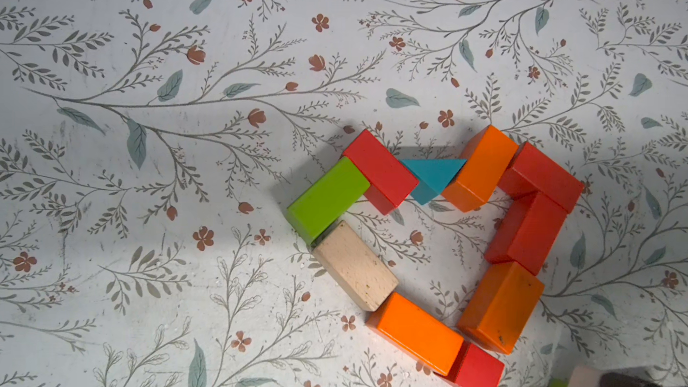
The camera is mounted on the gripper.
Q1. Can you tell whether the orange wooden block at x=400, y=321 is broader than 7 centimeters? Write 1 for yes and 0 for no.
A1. 0

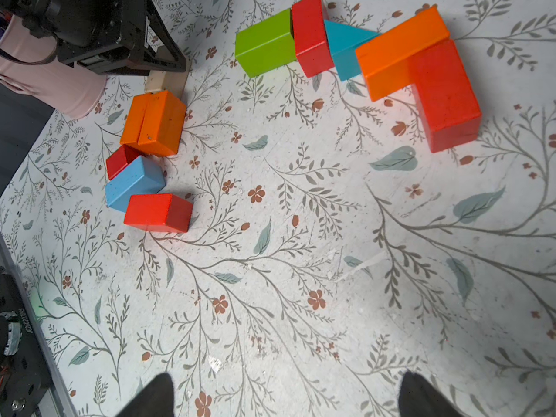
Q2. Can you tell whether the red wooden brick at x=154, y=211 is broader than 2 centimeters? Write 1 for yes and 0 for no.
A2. 1

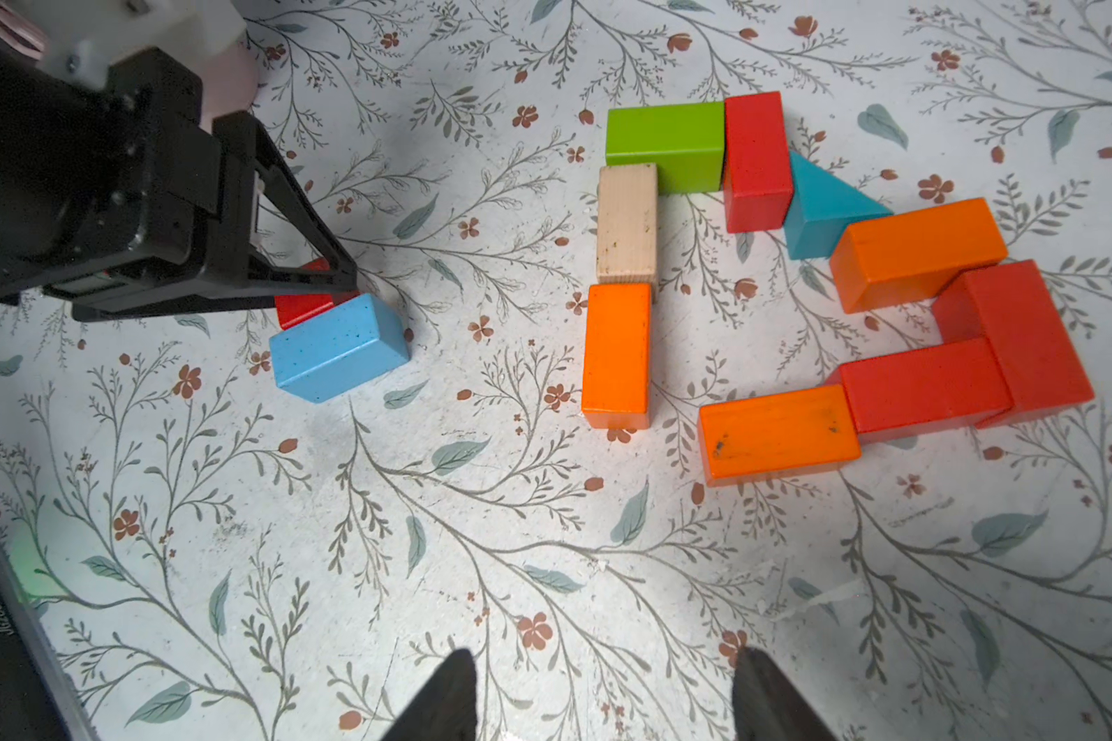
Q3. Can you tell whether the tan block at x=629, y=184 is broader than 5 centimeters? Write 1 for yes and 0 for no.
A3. 0

